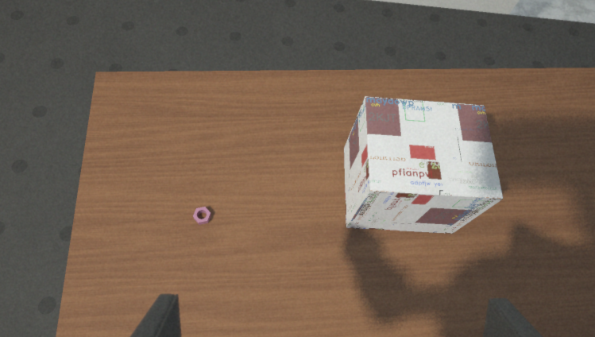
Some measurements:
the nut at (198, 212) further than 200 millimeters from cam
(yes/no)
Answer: yes
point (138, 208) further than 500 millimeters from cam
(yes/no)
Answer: no
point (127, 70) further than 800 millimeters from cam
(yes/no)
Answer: no
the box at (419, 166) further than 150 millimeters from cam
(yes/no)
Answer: yes
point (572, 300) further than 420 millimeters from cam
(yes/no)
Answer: no
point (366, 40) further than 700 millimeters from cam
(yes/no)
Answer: no
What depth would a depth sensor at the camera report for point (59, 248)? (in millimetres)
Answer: That's 260 millimeters.
